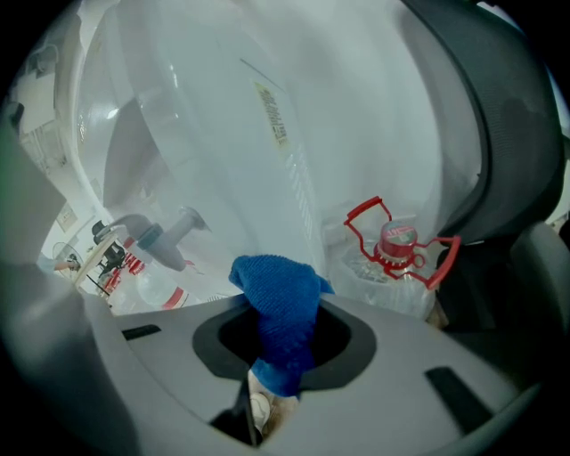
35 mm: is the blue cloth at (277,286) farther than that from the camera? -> Yes.
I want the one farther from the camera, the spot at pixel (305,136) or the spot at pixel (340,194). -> spot at pixel (340,194)
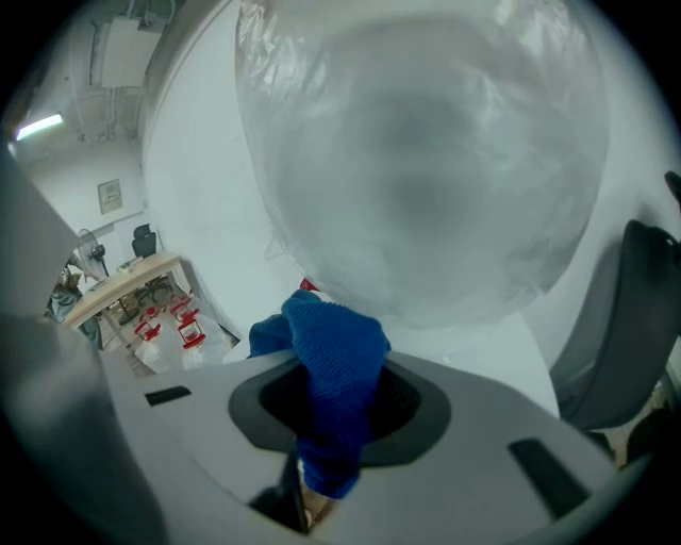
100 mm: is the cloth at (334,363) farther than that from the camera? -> No.
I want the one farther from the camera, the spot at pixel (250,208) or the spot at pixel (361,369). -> spot at pixel (250,208)
